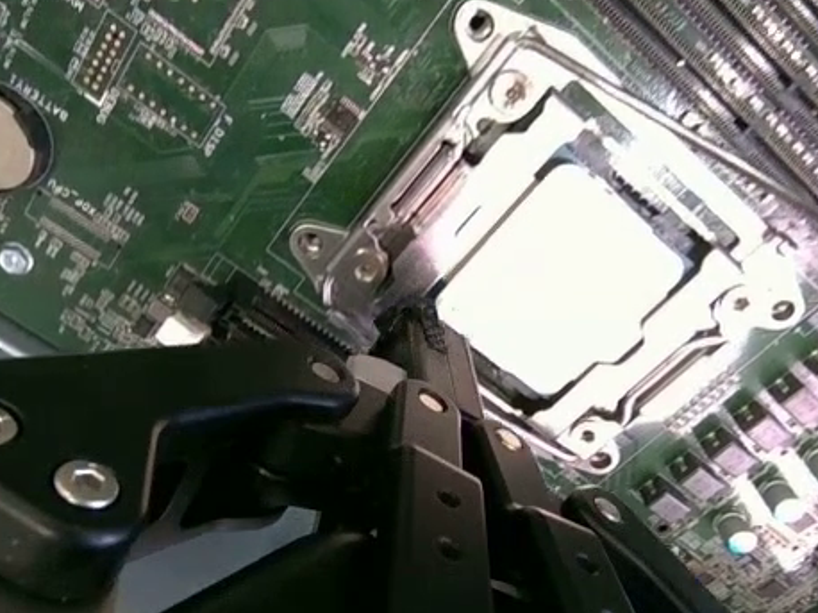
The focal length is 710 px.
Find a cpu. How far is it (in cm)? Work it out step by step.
Pixel: (567, 270)
Opposite edges: (497, 361), (633, 212)
Size in the image = √((633 - 497)² + (361 - 212)²) = 202 px
True size ≈ 4.3 cm
Depth = focal length × true size / size in the image = 710 × 4.3 / 202 = 15.1 cm
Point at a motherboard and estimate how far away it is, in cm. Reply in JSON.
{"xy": [213, 86], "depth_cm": 14.5}
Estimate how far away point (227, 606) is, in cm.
7.3
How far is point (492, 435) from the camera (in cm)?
12.6
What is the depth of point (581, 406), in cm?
17.3
